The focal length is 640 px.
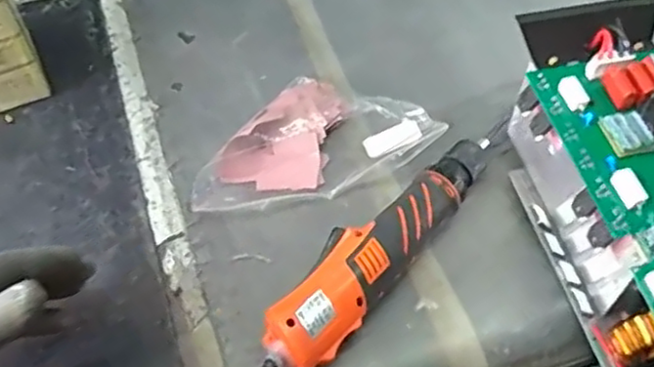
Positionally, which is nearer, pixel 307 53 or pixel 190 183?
pixel 190 183

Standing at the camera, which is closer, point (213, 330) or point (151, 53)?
point (213, 330)

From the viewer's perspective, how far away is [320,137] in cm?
55.1

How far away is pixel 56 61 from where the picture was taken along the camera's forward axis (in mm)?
625

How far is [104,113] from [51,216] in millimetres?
113

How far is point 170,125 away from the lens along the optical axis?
58.1 cm

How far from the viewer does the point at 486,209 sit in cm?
51.4

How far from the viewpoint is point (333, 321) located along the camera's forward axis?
422 mm

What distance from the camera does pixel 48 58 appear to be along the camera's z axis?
0.626m

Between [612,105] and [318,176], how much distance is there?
23.2 cm

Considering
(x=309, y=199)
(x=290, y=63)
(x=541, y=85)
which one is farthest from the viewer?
(x=290, y=63)

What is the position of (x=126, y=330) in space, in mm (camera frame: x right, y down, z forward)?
(-143, 105, 458)

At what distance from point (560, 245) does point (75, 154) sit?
408 millimetres

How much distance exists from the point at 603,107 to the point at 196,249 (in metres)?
0.314

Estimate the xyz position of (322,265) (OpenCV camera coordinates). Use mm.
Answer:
(-3, 57, 443)

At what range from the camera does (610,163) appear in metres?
0.408

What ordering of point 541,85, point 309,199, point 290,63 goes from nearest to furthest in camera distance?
point 541,85 < point 309,199 < point 290,63

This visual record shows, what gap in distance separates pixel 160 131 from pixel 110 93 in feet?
0.235

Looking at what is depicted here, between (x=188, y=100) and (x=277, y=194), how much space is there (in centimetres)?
14.5

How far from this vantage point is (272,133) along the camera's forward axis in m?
0.534

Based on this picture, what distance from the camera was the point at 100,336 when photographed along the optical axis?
45.7 cm

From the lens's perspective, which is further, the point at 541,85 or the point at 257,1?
the point at 257,1

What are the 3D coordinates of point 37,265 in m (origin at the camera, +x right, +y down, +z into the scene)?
(-0.184, 0.052, 0.408)
